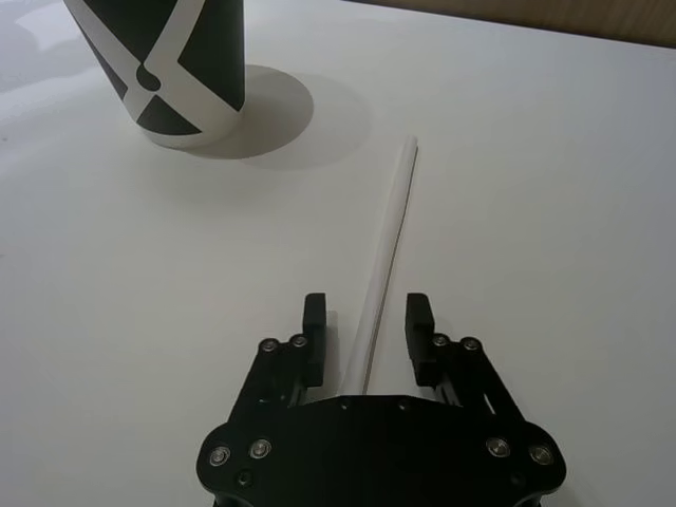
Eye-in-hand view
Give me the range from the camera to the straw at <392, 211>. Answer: 21.4 centimetres
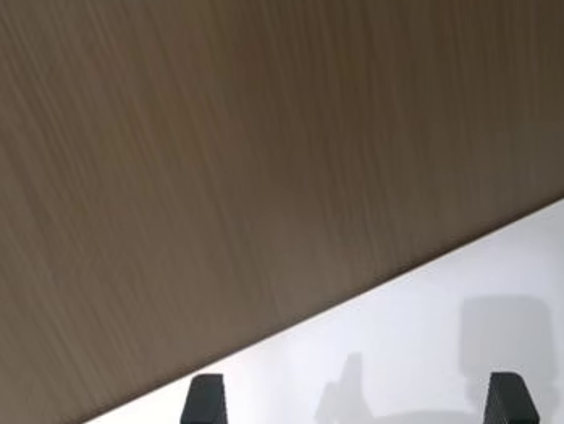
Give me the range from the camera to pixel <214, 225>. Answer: 37.9 centimetres
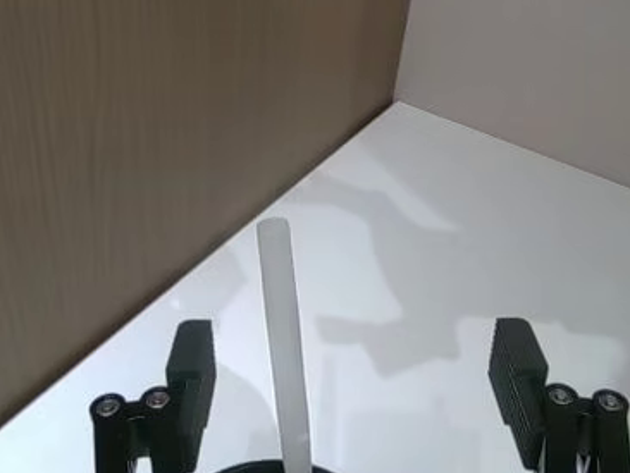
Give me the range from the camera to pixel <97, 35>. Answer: 29.9 centimetres
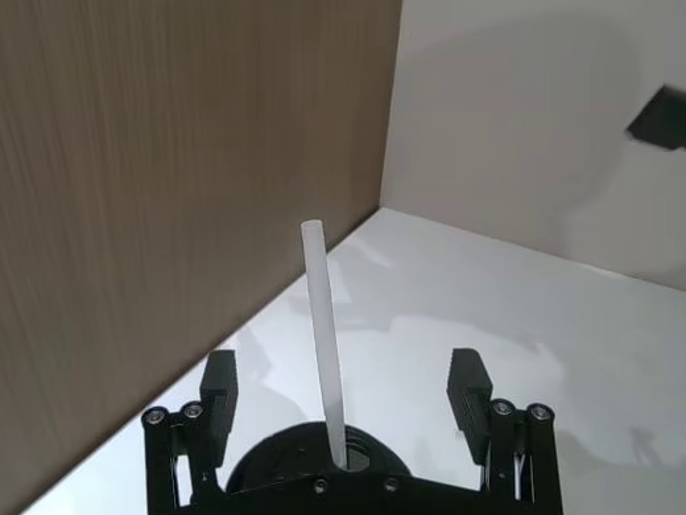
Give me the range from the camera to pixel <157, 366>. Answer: 39.0 centimetres
